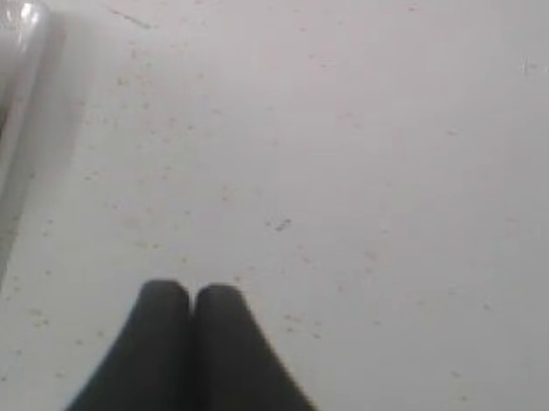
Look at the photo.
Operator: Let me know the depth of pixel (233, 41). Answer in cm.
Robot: About 46.7 centimetres.
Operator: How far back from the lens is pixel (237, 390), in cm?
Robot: Estimated at 9.1 centimetres.
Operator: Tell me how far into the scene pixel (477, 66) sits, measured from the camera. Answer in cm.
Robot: 45.1 centimetres or so.
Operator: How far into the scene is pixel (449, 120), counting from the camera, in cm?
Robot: Close to 41.9 centimetres.
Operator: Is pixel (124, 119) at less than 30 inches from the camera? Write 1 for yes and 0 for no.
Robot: 1
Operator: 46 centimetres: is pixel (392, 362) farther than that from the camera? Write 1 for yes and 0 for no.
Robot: 0
